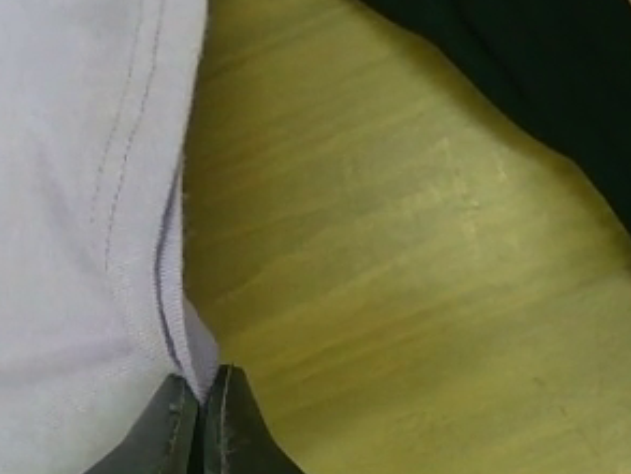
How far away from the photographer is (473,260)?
0.263 metres

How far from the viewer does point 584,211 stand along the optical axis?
0.856ft

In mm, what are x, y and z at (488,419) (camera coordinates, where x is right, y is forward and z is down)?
(52, 259, 55)

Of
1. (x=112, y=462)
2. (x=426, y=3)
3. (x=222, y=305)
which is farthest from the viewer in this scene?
(x=222, y=305)

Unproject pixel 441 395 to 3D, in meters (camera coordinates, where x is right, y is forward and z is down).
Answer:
(0.038, 0.261, 0.049)

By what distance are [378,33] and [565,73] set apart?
0.065 meters

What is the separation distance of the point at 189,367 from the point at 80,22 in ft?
0.548

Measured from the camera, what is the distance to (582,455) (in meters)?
0.256

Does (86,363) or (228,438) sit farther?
(86,363)

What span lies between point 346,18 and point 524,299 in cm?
10.3

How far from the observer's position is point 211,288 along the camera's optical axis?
0.888 feet

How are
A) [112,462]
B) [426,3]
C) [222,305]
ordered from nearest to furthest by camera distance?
[112,462] < [426,3] < [222,305]

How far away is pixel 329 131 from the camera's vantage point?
270 millimetres

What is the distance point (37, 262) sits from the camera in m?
0.264

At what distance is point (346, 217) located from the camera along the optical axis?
26.8 centimetres

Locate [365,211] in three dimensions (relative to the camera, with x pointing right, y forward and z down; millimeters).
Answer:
(15, 267, -8)

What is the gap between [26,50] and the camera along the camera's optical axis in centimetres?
27.6

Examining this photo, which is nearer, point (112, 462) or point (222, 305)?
point (112, 462)

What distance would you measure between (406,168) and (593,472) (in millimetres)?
107

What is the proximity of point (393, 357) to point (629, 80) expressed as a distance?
0.104 meters

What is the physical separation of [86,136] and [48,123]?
0.017 metres

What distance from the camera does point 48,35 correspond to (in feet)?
0.901
